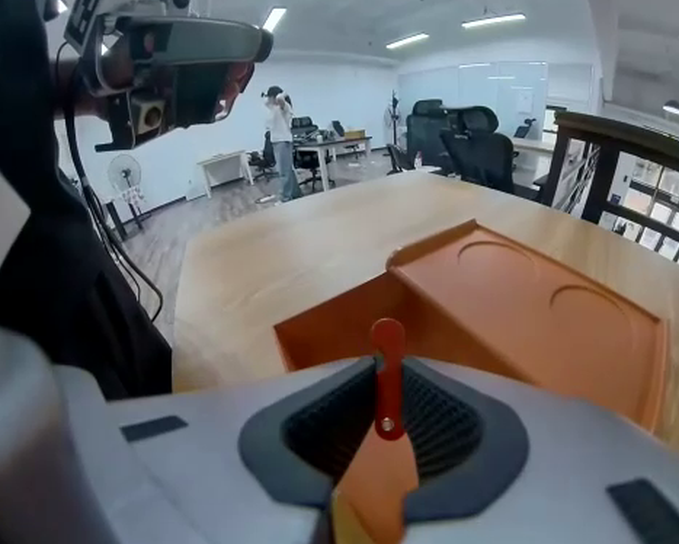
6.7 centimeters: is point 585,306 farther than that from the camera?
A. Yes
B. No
A.
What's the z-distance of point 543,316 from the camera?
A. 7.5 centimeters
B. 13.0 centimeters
B.
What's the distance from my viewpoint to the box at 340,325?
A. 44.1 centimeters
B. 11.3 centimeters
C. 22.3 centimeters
C.
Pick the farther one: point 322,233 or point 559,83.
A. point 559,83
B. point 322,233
A.
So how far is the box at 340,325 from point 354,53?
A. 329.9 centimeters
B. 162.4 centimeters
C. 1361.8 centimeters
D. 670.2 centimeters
D.
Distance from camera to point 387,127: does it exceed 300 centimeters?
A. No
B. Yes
B.
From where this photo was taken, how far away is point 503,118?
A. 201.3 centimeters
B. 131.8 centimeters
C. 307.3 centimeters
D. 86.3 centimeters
C.
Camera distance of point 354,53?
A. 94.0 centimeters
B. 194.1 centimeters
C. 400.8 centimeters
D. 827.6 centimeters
C.
